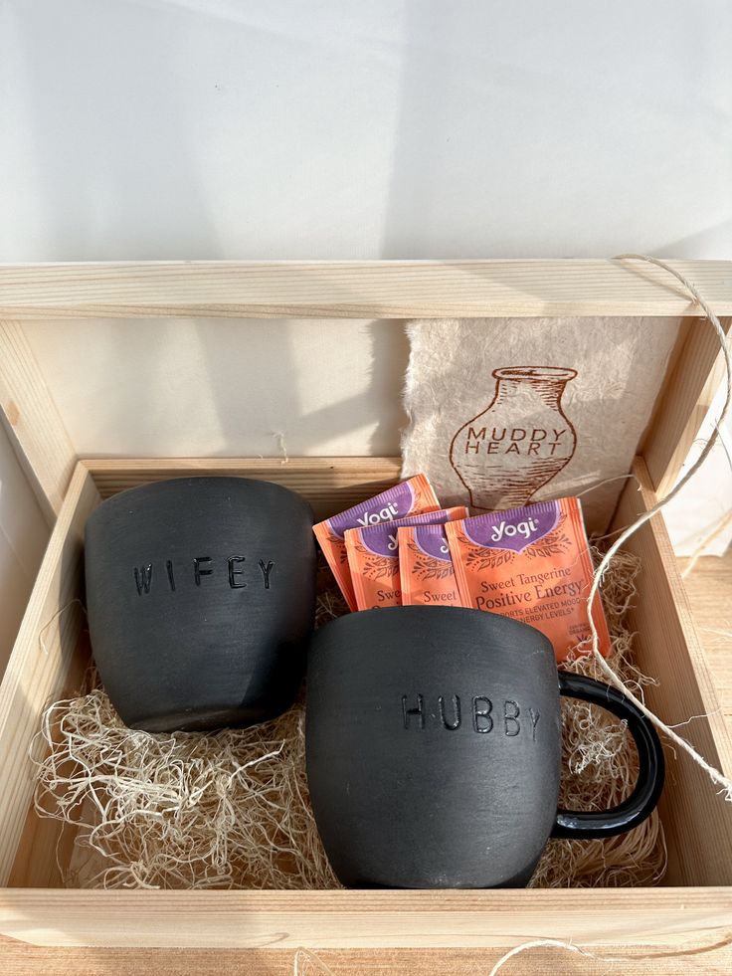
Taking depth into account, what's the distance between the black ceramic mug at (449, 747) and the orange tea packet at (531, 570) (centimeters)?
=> It comes to 12.4 cm.
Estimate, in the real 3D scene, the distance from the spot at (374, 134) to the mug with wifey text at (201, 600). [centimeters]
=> My estimate is 18.9 cm.
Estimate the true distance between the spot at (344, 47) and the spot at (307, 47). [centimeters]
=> I get 1.3 cm.
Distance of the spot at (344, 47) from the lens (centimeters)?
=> Depth: 44.8 cm.
